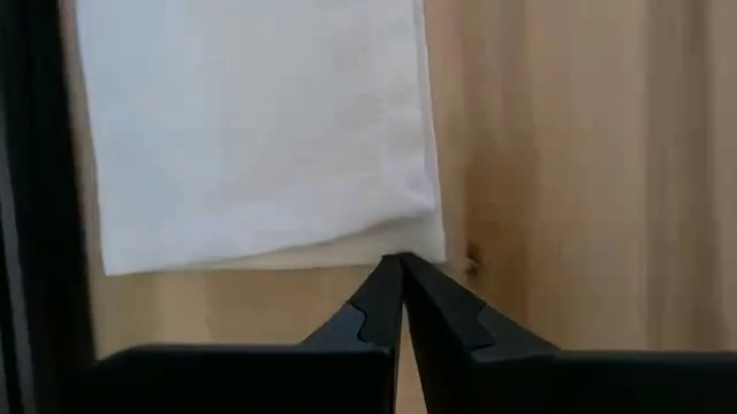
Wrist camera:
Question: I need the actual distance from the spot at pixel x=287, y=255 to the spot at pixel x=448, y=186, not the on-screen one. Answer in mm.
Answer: My estimate is 53 mm.

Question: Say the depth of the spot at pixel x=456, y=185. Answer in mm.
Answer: Around 99 mm.

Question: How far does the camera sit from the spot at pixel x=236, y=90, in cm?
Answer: It's 11.4 cm away.

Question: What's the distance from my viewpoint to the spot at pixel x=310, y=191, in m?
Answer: About 0.113 m from the camera.

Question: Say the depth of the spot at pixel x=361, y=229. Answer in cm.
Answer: It's roughly 10.9 cm from the lens.

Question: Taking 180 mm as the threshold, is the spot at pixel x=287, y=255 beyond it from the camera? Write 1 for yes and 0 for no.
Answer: 0

